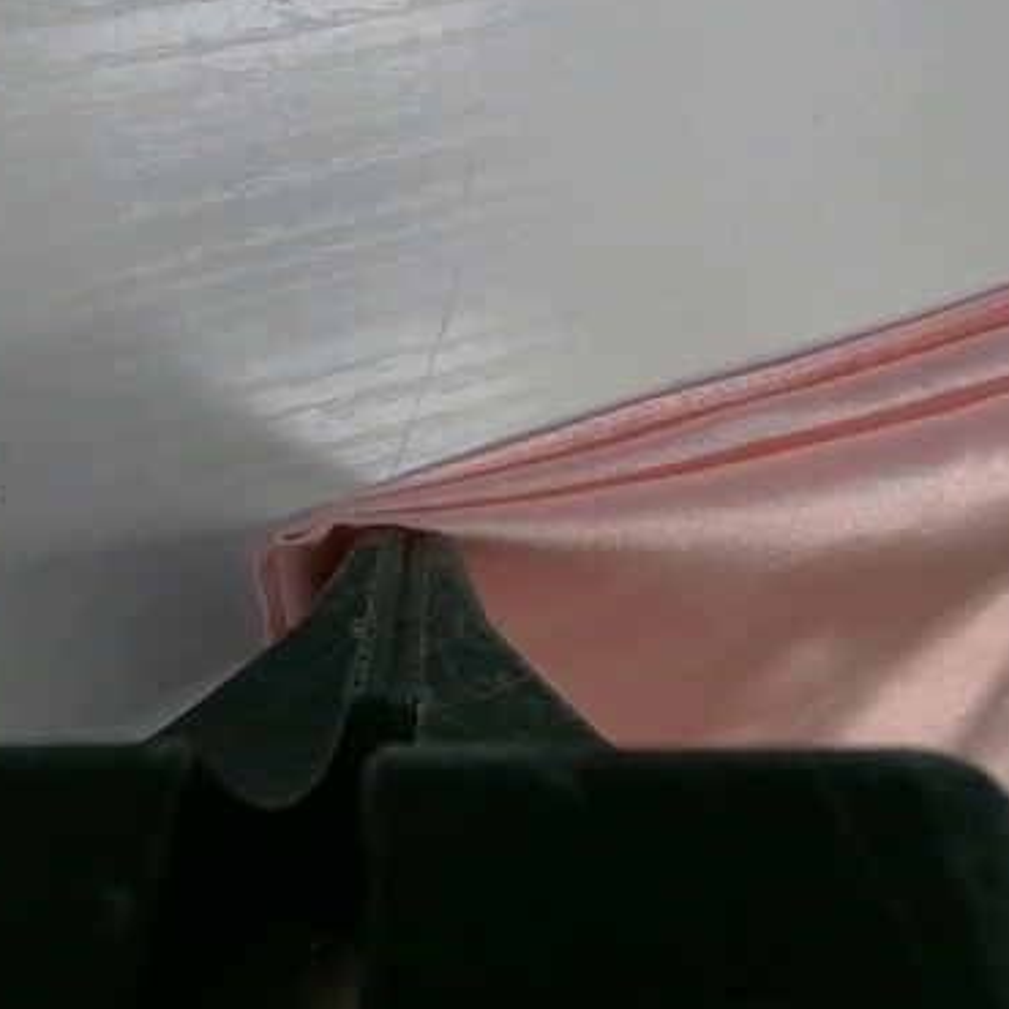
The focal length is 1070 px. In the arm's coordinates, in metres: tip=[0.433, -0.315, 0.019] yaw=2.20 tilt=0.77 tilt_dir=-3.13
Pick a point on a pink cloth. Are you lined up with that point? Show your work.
Pink cloth: at (923, 530)
Where the gripper would land if lowered straight down: (392, 540)
Error right in the picture ≈ 0.111 m
Error up in the picture ≈ -0.019 m
Picture right, in the arm's axes = (cos(yaw), sin(yaw)) = (cos(2.20), sin(2.20)) = (-0.589, 0.808)
Picture up, in the arm's axes = (-sin(yaw), cos(yaw)) = (-0.808, -0.589)
Move = error right × picture right + error up × picture up = 0.111 × (-0.589, 0.808) + (-0.019) × (-0.808, -0.589) = (-0.050, 0.101) m
Target = tip + move = (0.433, -0.315) + (-0.050, 0.101) = (0.383, -0.214) m
Length of the move = √((-0.050)² + 0.101²) = 0.113 m
Lined up (within 0.02 m)? 0.113 ≥ 0.02, so no
